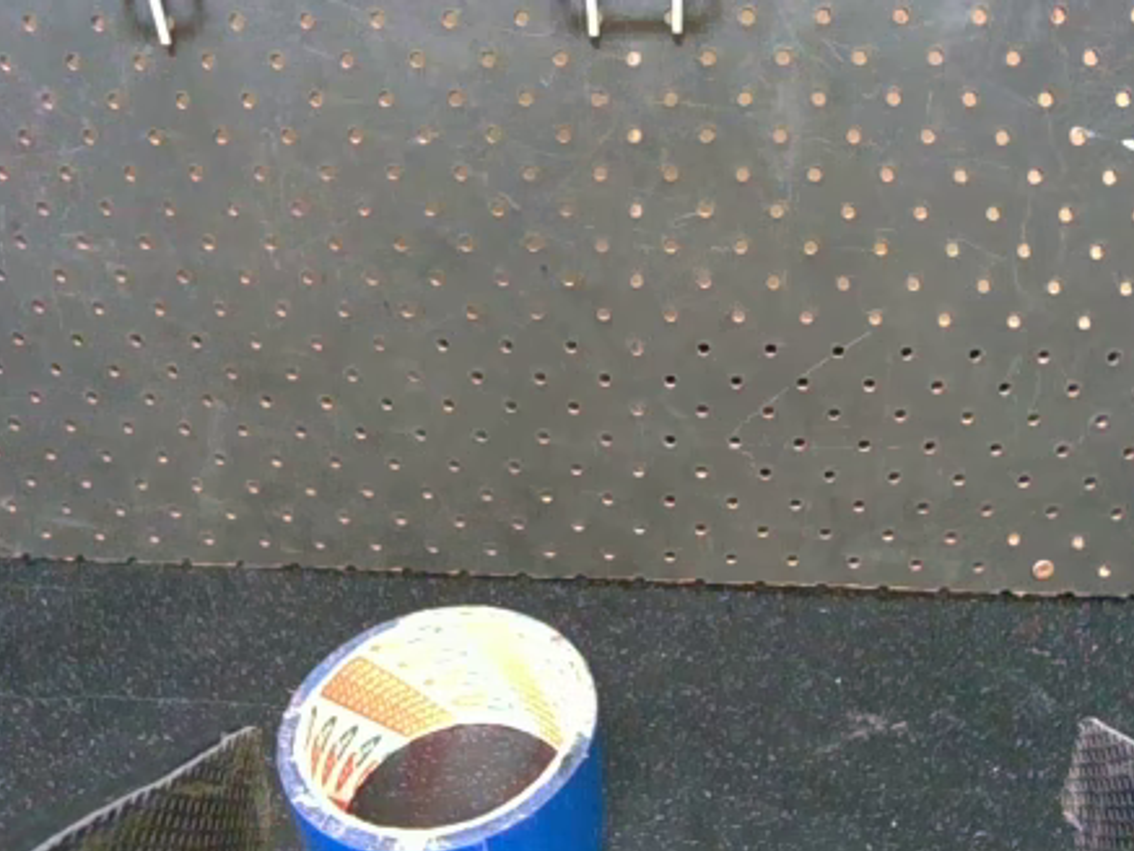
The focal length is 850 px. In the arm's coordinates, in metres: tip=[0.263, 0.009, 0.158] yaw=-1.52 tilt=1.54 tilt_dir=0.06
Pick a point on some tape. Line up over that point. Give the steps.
Tape: pixel (468, 844)
Where the gripper would land: below the image
Error right in the image ≈ -0.052 m
Error up in the image ≈ 0.061 m
Image right, in the arm's axes = (cos(yaw), sin(yaw)) = (cos(-1.52), sin(-1.52)) = (0.051, -0.999)
Image up, in the arm's axes = (-sin(yaw), cos(yaw)) = (0.999, 0.051)
Move = error right · image right + error up · image up = -0.052 · (0.051, -0.999) + 0.061 · (0.999, 0.051) = (0.058, 0.055) m
New position = tip + move = (0.263, 0.009) + (0.058, 0.055) = (0.321, 0.064) m
Distance to move = √(0.058² + 0.055²) = 0.080 m
Lined up before moving (within 0.02 m)? 0.080 ≥ 0.02, so no
